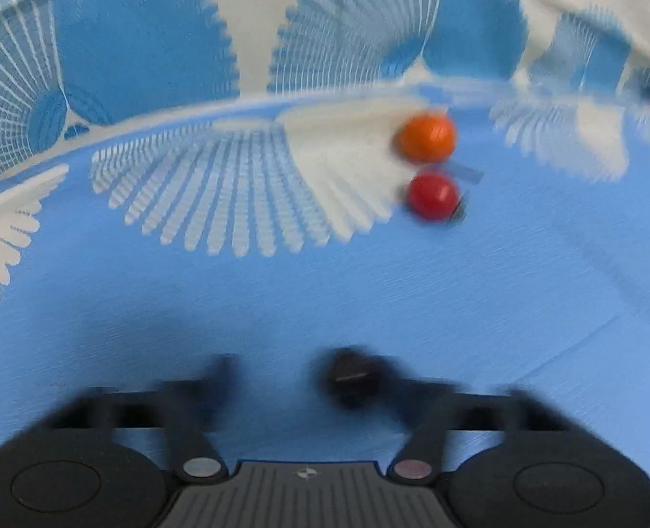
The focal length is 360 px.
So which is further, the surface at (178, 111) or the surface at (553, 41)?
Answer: The surface at (553, 41).
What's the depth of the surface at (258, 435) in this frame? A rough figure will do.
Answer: 14cm.
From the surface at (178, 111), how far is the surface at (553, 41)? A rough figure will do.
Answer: 41cm.
